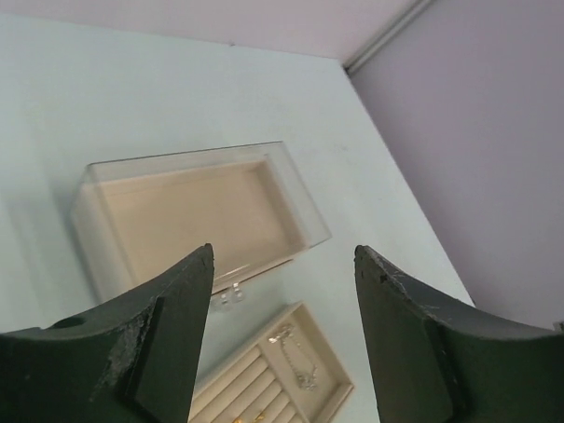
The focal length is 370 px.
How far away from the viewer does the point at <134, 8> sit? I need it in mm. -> About 485 mm.
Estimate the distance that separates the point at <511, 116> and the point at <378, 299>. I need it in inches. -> Roughly 31.4 in in a straight line.
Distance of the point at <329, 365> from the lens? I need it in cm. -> Somewhere near 46.9 cm.
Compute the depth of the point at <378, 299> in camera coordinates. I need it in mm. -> Around 111 mm.
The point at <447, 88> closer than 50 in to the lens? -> yes
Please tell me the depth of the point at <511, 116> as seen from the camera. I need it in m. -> Somewhere near 0.737 m.
